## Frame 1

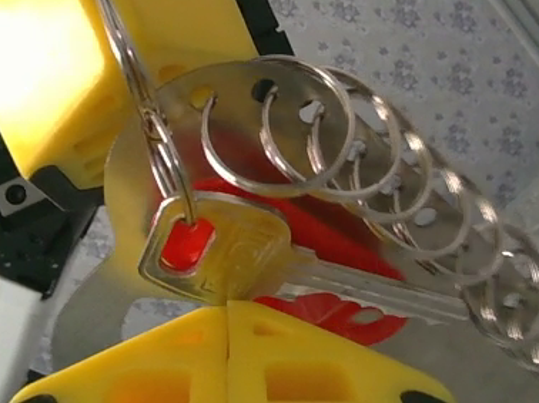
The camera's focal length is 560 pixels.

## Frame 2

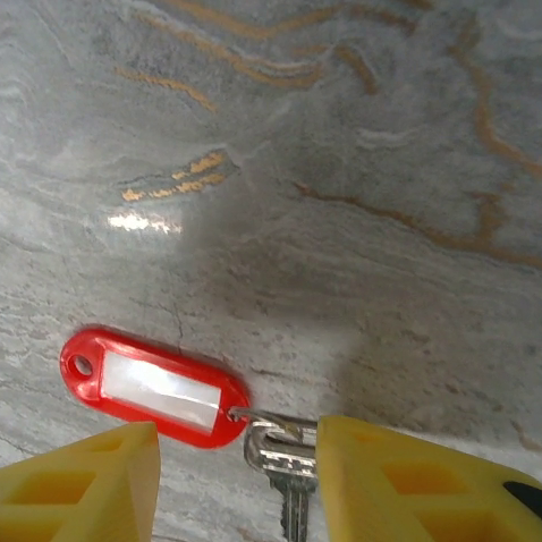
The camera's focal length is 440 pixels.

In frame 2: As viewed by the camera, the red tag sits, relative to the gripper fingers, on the left.
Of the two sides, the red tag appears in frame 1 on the left.
